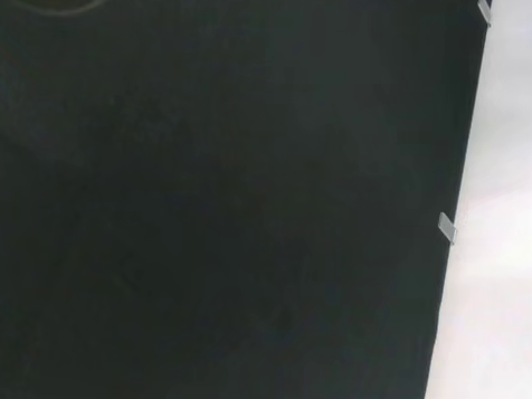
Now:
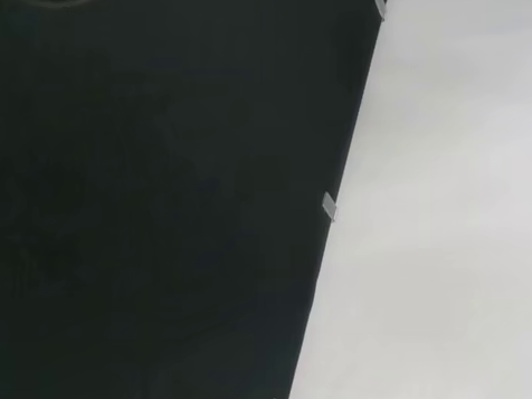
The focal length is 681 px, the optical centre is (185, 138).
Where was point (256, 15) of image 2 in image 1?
[348, 28]
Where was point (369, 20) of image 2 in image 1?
[474, 26]
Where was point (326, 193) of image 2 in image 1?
[443, 214]
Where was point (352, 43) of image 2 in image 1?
[457, 51]
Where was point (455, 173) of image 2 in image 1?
out of view
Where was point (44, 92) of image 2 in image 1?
[130, 117]
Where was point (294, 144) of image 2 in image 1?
[401, 162]
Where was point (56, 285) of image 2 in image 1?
[156, 316]
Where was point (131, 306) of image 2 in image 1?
[236, 338]
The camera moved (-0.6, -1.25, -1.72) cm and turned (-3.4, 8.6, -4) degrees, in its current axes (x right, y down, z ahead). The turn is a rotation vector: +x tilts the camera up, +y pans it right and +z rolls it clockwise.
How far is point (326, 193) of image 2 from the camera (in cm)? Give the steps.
Same point in image 1: (443, 214)
Lens distortion: small
With the camera's turn undone = (443, 214) rotated by (3.4, -8.6, 4) degrees = (326, 184)
Shift in y = 184 - 193 = -9 px, too small to triangulate
Depth ≈ 81.1 cm
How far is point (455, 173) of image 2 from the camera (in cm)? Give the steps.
Same point in image 1: out of view, so can't triangulate
Depth ≈ 76.8 cm
